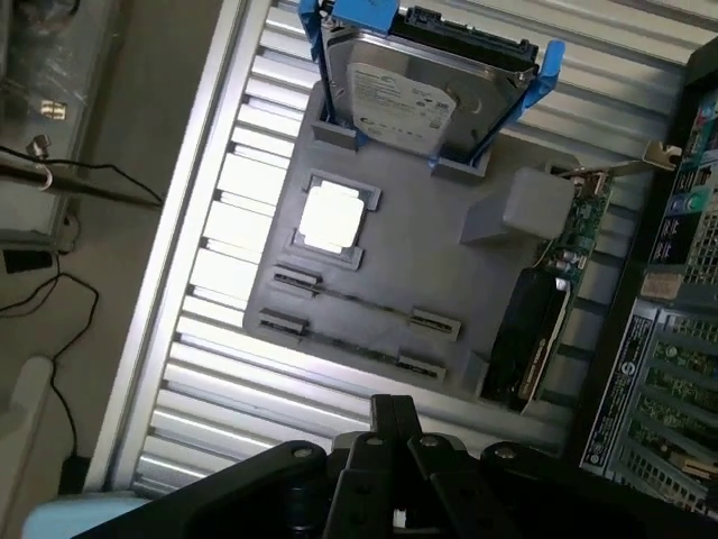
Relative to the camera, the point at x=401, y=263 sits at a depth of 34.4 centimeters.
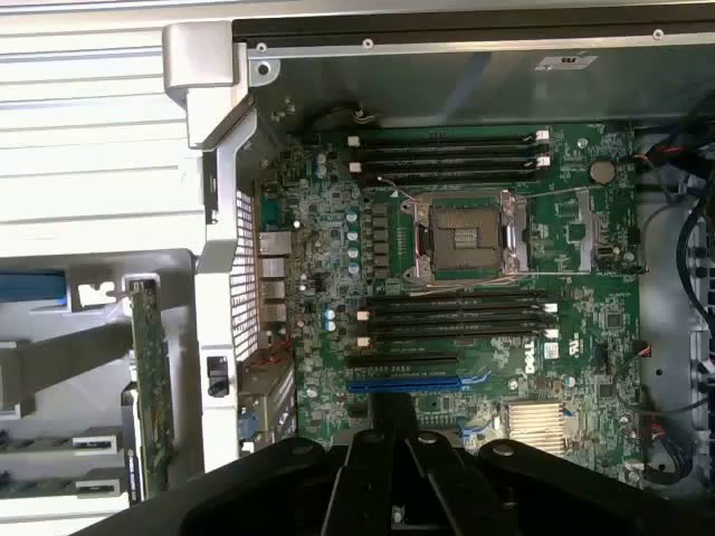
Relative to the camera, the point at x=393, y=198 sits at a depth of 35.5 centimeters.
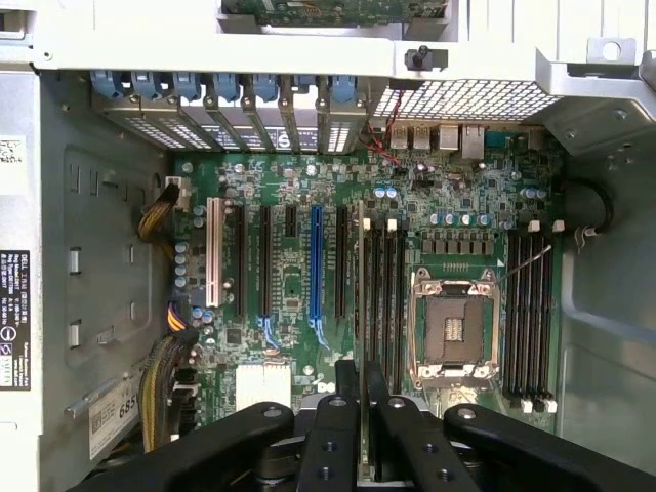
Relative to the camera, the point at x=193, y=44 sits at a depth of 17.5 centimeters.
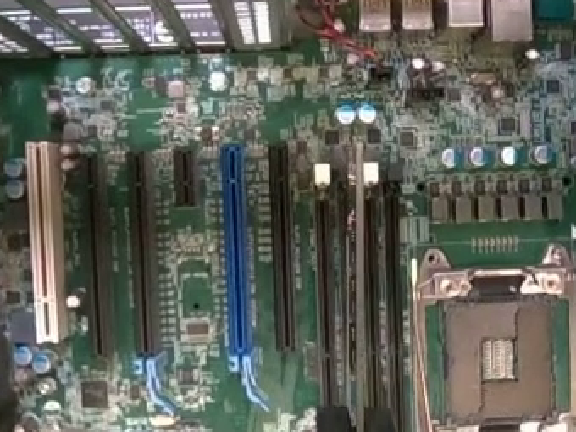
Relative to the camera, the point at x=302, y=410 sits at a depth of 30.0 centimeters.
